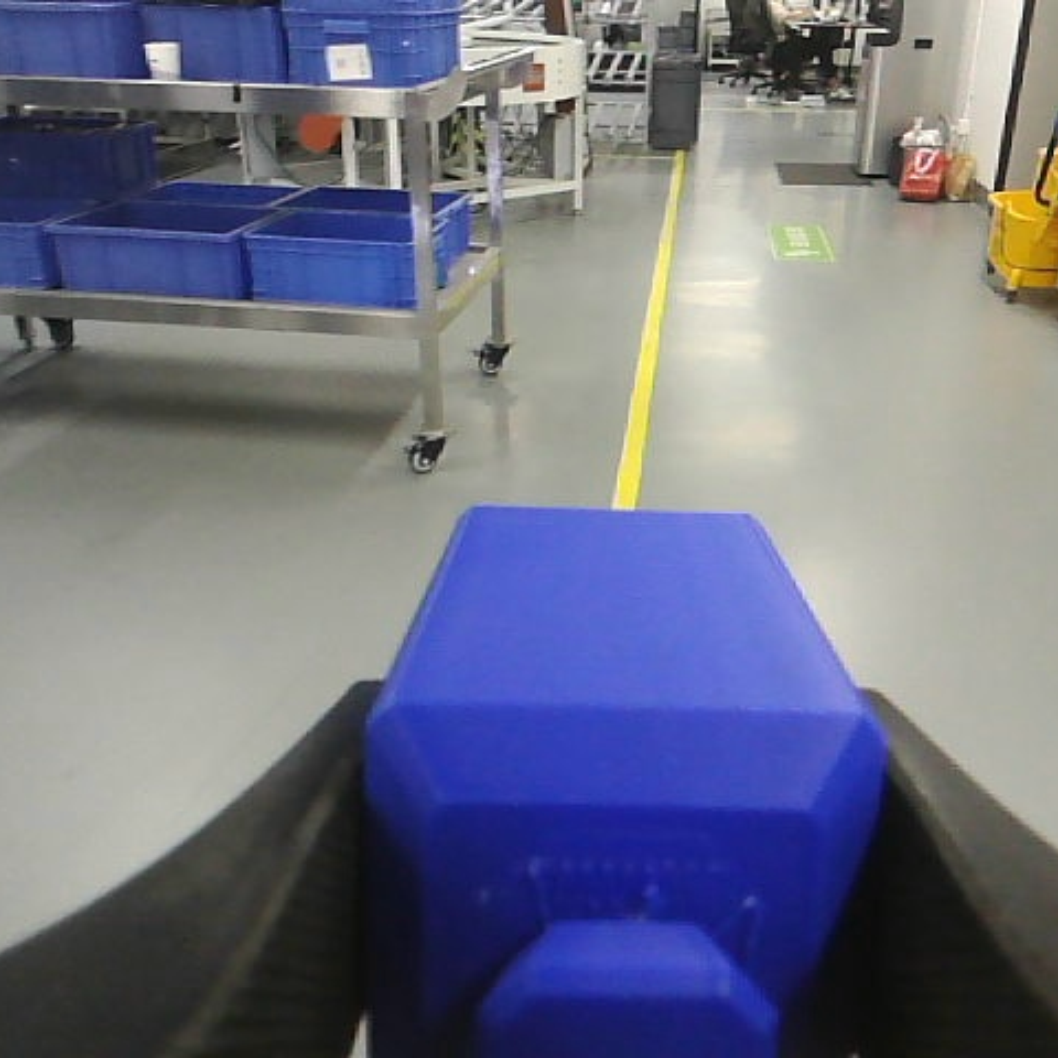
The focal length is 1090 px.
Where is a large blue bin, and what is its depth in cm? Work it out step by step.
Pixel: (620, 726)
Edges: (366, 784), (880, 777)
Apparent span = √((880 - 366)² + (784 - 777)²) = 514 px
Real span ≈ 4.4 cm
Distance = focal length · real span / apparent span = 1090 · 4.4 / 514 = 9.3 cm
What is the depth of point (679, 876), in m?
0.087
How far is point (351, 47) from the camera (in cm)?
241.9
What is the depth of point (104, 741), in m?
1.707
